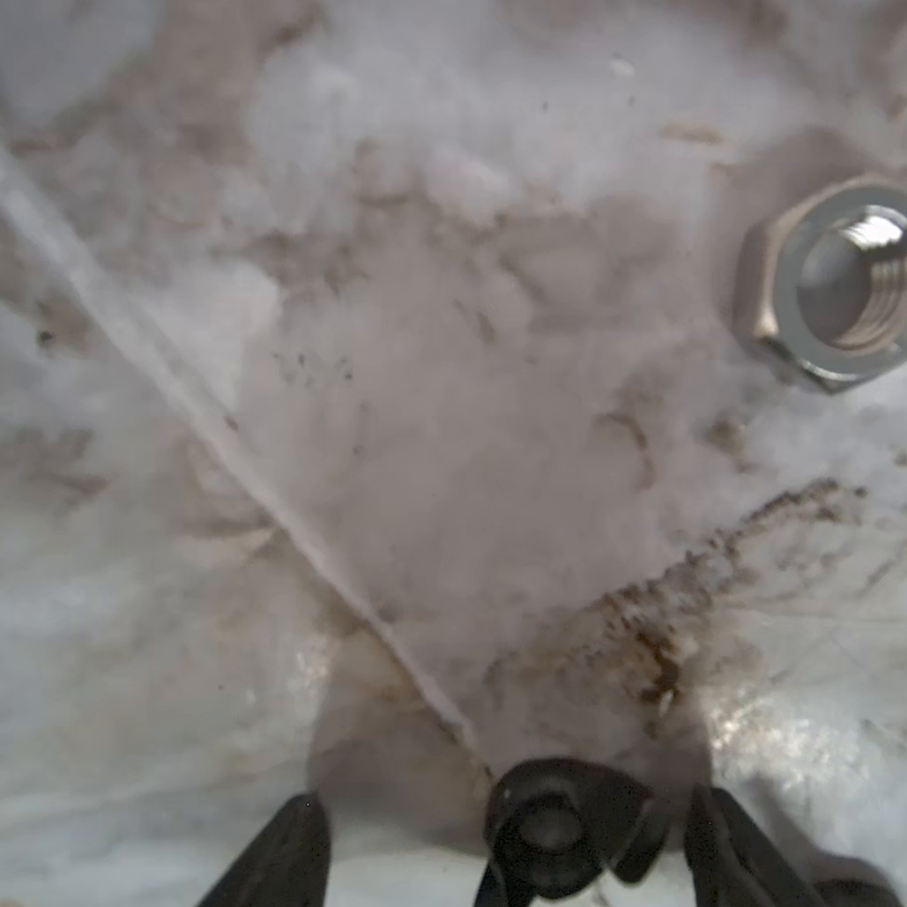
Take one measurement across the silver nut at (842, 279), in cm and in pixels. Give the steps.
Real size ≈ 2.1 cm
Edge pixels: (802, 202), (890, 369)
Apparent size = √((890 − 802)² + (369 − 202)²) = 189 px
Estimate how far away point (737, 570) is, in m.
0.088
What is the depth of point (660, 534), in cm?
8.7
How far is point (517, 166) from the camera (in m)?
0.076
